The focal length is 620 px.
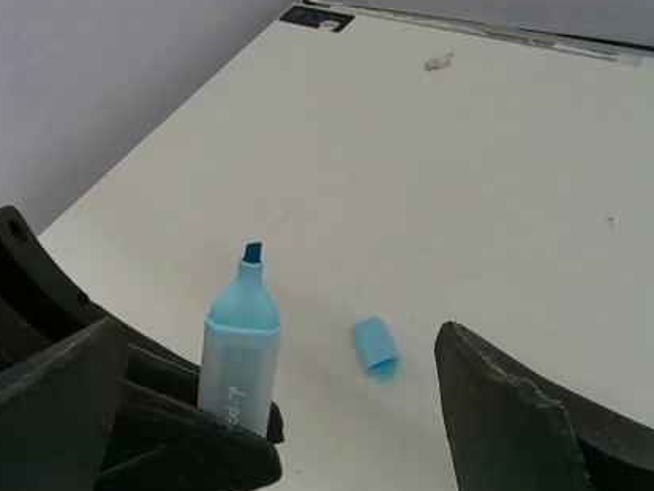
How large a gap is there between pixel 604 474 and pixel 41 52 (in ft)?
2.348

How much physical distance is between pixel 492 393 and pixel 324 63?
646mm

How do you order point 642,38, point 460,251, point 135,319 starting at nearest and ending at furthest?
point 460,251
point 135,319
point 642,38

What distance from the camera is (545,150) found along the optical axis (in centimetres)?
52.9

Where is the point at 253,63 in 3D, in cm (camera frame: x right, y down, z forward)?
(-9.0, -22.1, 75.9)

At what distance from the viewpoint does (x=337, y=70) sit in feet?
2.286

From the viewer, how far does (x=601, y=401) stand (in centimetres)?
38.5

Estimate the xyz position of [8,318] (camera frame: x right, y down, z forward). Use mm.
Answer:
(-89, 20, 168)

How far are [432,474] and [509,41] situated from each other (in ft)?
1.467

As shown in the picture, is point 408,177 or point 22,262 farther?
point 408,177

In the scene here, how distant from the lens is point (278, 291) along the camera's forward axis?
52.0cm

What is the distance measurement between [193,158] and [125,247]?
12.6 centimetres

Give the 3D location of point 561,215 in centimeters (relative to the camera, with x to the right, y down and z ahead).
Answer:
(18.0, -2.3, 48.2)

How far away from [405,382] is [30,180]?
505 millimetres

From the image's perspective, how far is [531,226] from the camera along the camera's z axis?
19.06 inches

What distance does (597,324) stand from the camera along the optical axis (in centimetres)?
41.7

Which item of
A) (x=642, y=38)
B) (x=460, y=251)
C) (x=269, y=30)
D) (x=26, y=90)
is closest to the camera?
(x=460, y=251)

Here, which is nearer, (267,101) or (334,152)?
(334,152)

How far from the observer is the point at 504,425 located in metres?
0.103

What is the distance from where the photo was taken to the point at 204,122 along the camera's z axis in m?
0.713

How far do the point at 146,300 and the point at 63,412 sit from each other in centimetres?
46.5

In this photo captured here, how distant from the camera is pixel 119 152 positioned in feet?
2.509

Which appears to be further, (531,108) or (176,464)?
(531,108)
